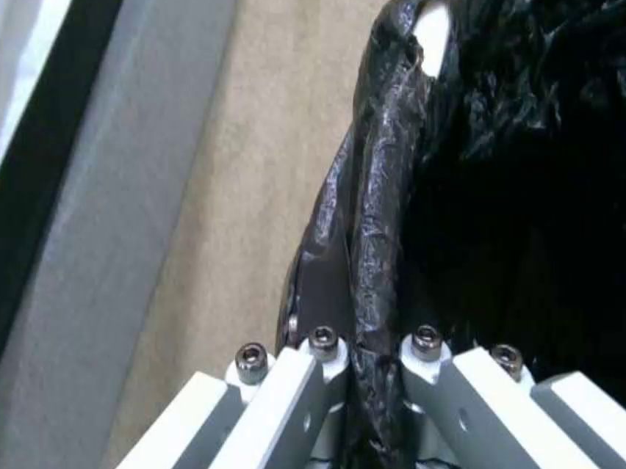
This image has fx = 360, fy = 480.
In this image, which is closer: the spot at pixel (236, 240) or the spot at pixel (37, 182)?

The spot at pixel (37, 182).

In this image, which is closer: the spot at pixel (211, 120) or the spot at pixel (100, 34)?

The spot at pixel (100, 34).

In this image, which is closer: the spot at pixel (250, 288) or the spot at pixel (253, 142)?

The spot at pixel (250, 288).

